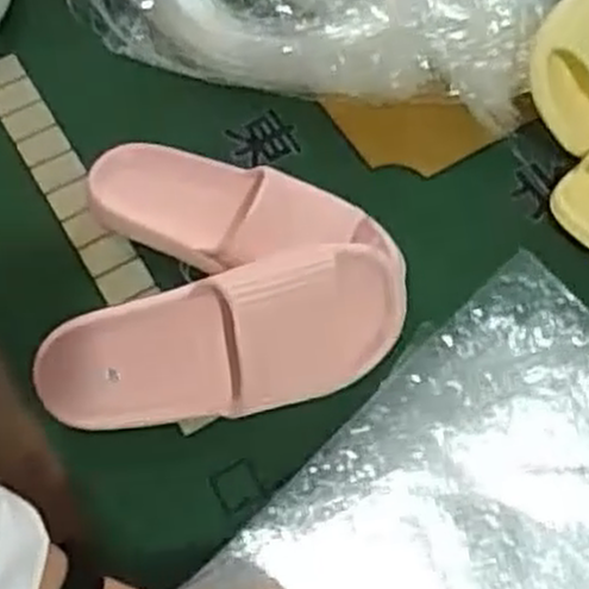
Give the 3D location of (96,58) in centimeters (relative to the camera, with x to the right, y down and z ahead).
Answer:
(-16.8, -20.1, 81.9)

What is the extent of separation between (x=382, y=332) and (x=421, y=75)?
8.87 inches

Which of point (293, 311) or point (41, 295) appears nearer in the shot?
point (293, 311)

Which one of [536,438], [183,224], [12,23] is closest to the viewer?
[536,438]

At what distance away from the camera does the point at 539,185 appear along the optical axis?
750 mm

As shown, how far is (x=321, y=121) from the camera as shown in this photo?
782 mm

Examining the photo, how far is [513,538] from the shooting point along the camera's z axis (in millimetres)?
613

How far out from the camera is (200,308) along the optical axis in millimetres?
655

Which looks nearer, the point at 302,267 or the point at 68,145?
the point at 302,267

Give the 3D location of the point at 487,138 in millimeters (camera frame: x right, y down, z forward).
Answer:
(159, -128, 769)

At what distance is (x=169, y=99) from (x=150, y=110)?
0.02 meters

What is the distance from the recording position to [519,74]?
0.74m

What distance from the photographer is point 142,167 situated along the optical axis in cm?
74.8

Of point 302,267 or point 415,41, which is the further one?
point 415,41

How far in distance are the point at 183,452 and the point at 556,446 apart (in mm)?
259

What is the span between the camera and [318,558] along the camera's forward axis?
1.978 feet

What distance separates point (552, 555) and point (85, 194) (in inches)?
17.41

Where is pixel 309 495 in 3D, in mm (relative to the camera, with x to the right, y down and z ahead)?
(10, 130, 611)

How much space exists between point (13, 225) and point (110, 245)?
0.09 metres

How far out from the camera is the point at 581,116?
2.427ft

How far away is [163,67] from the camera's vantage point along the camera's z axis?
81.6 cm

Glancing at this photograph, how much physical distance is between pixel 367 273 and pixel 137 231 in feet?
0.63

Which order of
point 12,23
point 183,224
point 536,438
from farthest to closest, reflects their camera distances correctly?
1. point 12,23
2. point 183,224
3. point 536,438
